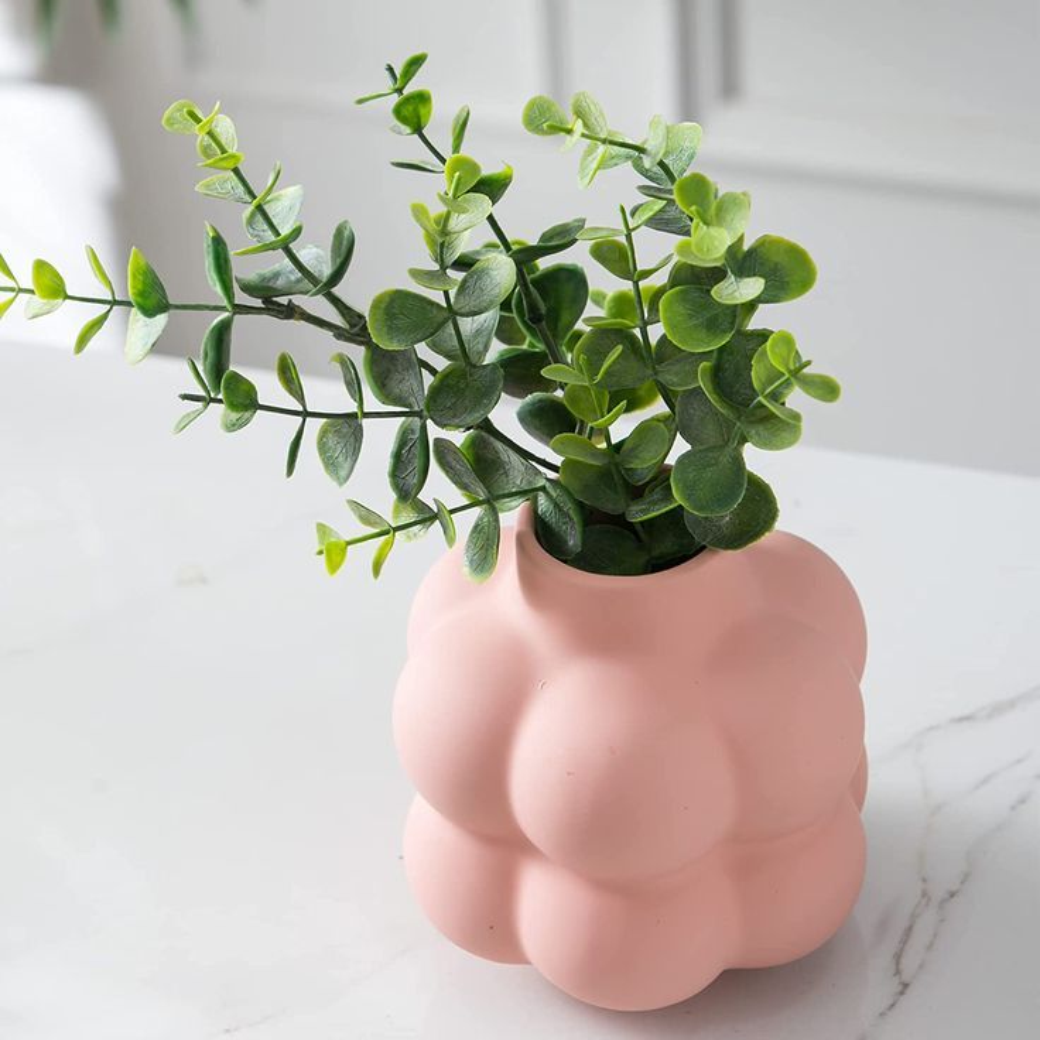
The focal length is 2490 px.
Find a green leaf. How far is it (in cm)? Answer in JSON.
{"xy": [284, 276], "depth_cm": 74.1}
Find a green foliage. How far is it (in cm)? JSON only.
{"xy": [565, 353], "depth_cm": 77.8}
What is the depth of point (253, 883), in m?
0.867
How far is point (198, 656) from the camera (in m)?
0.997
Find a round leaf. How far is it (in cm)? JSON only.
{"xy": [738, 519], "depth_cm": 74.7}
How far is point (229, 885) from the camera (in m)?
0.866
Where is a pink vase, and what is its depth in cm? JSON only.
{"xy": [636, 763], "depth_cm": 73.1}
